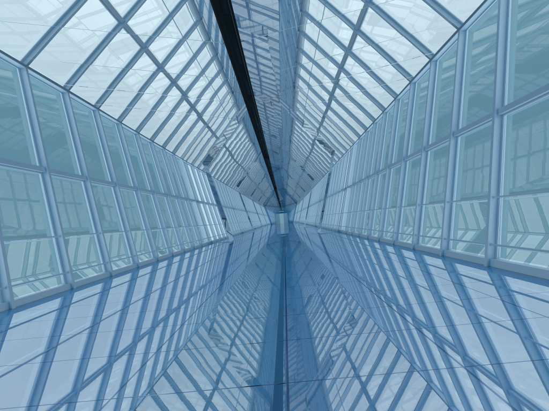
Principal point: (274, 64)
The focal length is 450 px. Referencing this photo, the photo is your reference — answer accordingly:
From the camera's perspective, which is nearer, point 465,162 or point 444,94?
point 465,162

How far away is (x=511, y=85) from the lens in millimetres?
35631

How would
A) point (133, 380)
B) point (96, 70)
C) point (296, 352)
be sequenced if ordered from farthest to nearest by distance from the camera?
point (96, 70) → point (296, 352) → point (133, 380)

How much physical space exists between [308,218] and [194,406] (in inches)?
1657

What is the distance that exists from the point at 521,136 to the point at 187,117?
1123 inches

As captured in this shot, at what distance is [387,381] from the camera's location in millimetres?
2475

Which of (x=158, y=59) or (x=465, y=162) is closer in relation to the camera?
(x=158, y=59)

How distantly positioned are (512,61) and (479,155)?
12062mm

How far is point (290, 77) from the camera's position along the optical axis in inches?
381

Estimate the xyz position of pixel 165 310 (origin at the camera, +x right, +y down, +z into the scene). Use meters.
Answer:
(-1.26, 2.85, 5.25)

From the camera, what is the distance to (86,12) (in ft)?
21.3

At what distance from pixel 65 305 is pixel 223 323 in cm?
335

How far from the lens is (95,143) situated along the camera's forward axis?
32.3m

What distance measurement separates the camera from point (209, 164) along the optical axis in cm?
2612

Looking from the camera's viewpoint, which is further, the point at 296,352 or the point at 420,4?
the point at 420,4

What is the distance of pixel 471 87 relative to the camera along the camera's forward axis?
33588 mm

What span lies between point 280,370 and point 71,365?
1.64 meters

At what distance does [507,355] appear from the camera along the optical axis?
2.73 metres

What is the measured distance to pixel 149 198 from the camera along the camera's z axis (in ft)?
95.9

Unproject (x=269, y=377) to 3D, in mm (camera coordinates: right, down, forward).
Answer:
(-27, 1874, 2715)

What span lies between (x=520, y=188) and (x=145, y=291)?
2992 centimetres

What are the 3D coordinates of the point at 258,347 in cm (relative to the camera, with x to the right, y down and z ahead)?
(-12, 211, 337)

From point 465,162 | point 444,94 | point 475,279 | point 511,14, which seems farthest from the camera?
point 511,14
